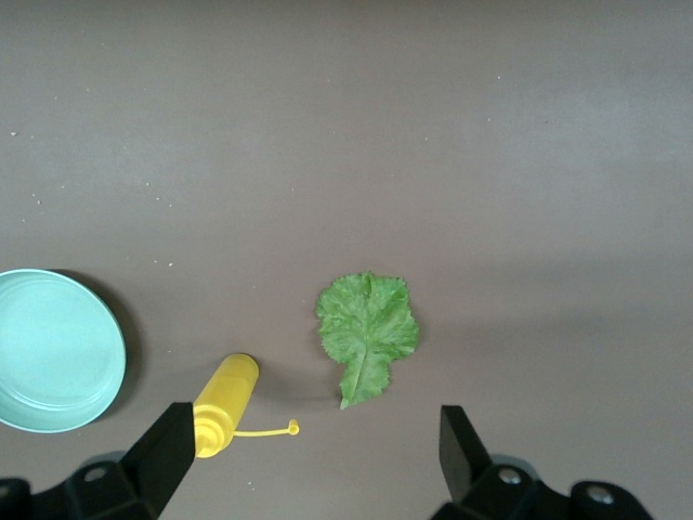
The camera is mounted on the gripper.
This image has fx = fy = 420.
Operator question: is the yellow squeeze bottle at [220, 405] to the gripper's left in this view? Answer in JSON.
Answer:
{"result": true}
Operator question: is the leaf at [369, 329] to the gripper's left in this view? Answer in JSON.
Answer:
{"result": false}
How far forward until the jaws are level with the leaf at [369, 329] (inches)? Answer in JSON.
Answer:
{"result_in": 13}
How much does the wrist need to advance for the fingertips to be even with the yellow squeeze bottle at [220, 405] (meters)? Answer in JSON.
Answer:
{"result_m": 0.21}
